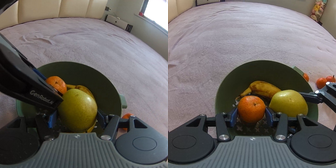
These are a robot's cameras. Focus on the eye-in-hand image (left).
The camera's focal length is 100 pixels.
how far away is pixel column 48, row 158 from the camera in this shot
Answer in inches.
Approx. 1.4 in
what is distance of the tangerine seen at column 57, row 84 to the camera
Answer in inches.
Approx. 6.7 in
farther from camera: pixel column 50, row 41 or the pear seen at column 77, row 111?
Pixel column 50, row 41
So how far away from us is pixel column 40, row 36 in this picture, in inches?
Approx. 18.5 in
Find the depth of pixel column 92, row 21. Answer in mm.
Approx. 1103 mm
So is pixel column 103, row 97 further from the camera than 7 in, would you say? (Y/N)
Y
